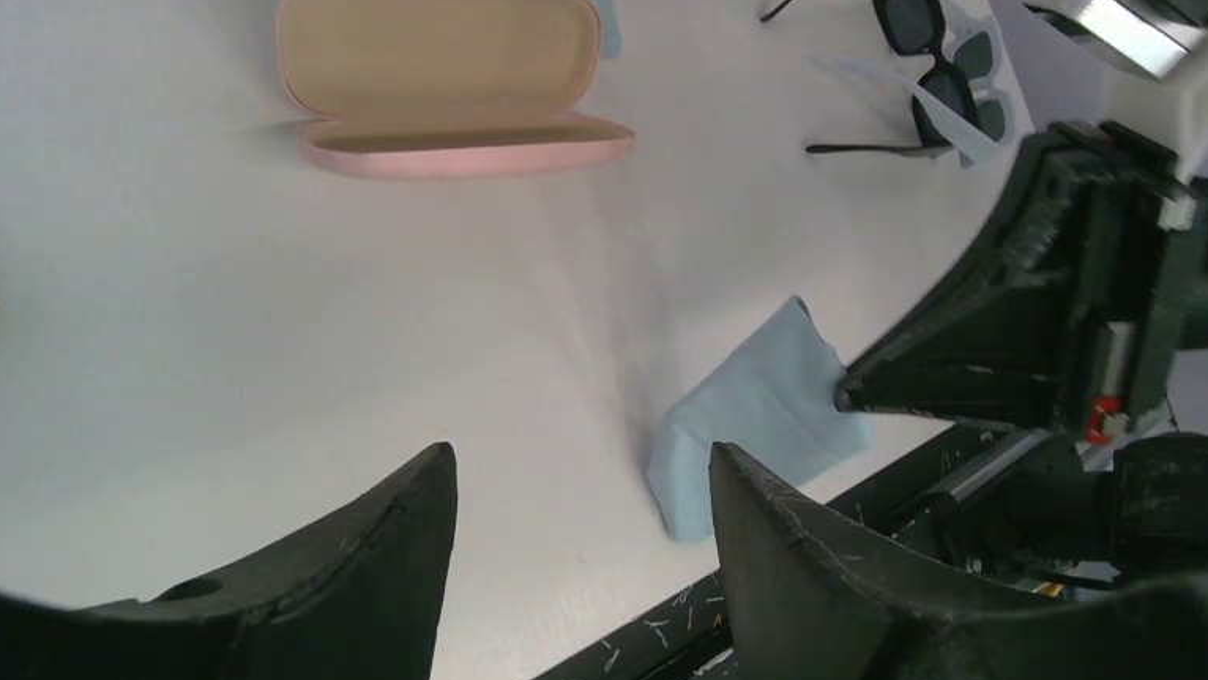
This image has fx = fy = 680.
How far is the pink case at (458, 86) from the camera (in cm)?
34.2
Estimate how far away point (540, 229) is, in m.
0.355
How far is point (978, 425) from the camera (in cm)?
26.9
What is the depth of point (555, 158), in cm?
30.8
